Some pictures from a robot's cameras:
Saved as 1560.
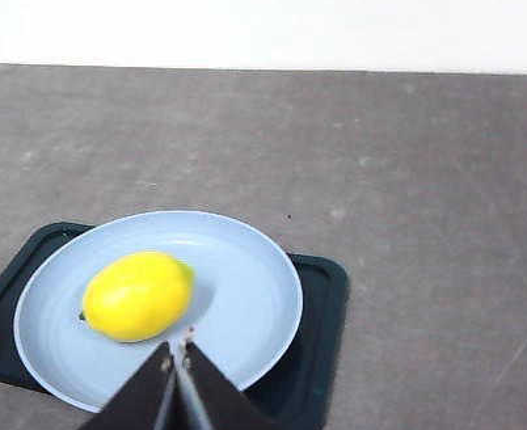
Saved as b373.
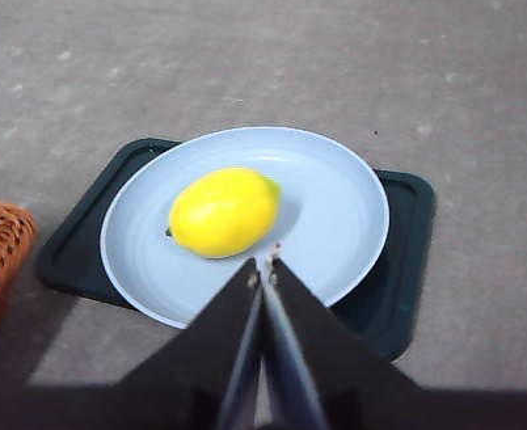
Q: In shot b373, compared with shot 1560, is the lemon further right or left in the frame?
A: right
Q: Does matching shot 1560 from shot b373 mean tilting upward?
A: yes
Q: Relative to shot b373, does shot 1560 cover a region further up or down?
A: up
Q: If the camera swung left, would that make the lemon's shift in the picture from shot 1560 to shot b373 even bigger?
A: yes
